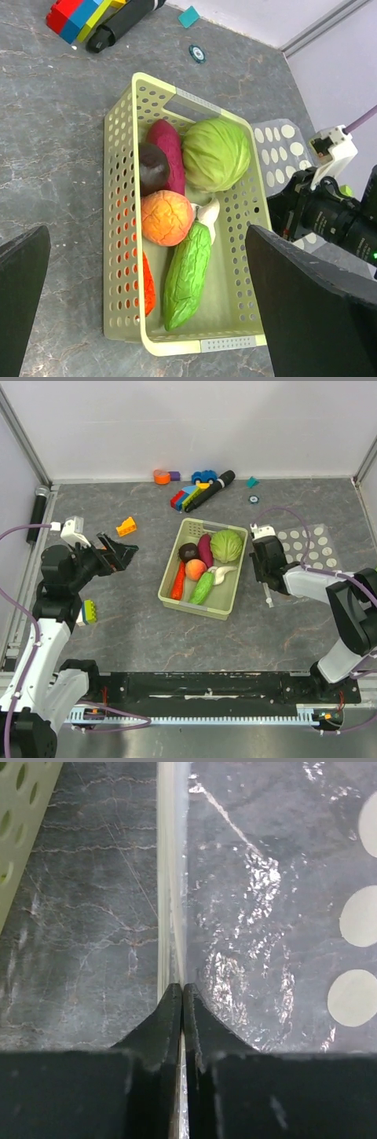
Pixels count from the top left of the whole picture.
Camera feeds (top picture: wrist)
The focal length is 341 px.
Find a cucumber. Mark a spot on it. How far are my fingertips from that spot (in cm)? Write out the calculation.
Where the fingertips would meet: pixel (146, 232), depth ~ 14.9 cm
Cucumber: pixel (187, 271), depth ~ 38.4 cm
Forward = object depth - fingertip depth = 38.4 - 14.9 = 23.5 cm
Right of the fingertips ~ 4.3 cm
Down from the fingertips ~ 7.4 cm
Distance = sqrt(forward**2 + right**2 + down**2) = sqrt(23.5**2 + 4.3**2 + 7.4**2) = 25.0 cm
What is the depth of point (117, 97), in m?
0.469
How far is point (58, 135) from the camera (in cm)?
39.3
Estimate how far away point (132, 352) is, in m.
0.357
